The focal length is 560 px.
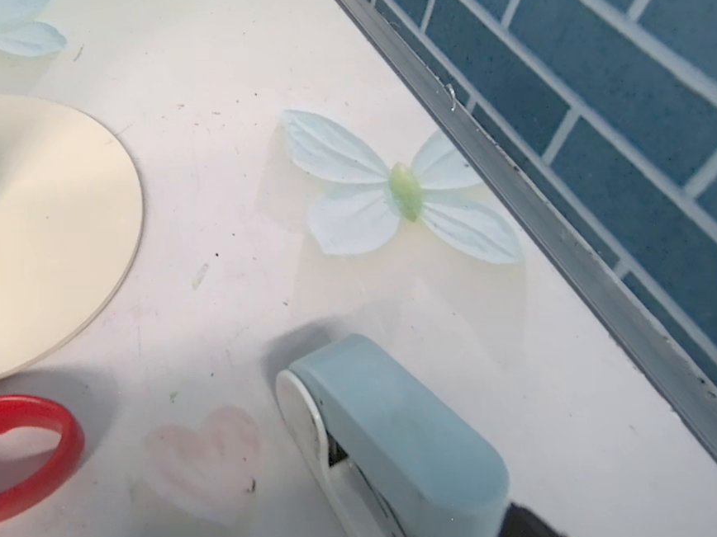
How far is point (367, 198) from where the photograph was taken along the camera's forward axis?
0.843ft

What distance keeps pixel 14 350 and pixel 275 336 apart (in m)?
0.093

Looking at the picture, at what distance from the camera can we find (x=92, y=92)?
9.97 inches

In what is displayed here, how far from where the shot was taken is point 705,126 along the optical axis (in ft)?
0.898

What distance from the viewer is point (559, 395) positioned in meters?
0.223

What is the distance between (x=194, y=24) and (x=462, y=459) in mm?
260

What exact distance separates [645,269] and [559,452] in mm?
141

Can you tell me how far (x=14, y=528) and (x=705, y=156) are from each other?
293 mm

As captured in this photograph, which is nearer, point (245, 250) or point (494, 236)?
point (245, 250)

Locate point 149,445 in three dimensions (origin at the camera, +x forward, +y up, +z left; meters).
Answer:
(0.171, -0.053, 0.066)

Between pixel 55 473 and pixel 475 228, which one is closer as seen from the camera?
pixel 55 473

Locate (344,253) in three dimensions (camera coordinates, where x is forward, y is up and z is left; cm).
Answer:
(23.6, 0.6, 0.7)

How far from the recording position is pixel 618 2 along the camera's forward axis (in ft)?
0.948

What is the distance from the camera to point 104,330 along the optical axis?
18.8 cm

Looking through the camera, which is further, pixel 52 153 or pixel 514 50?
pixel 514 50

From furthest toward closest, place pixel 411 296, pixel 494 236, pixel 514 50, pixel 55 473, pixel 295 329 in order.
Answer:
pixel 514 50 > pixel 494 236 > pixel 411 296 > pixel 295 329 > pixel 55 473

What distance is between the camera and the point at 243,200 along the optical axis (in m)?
0.238

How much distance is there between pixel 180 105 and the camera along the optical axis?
0.263 metres

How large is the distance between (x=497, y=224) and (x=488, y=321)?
0.048m

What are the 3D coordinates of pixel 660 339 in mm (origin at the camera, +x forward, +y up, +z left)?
(304, -28, -130)

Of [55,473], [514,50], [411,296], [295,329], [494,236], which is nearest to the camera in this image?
[55,473]

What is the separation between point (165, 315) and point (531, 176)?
0.241 m

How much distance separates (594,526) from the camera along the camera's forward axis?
19.7 cm
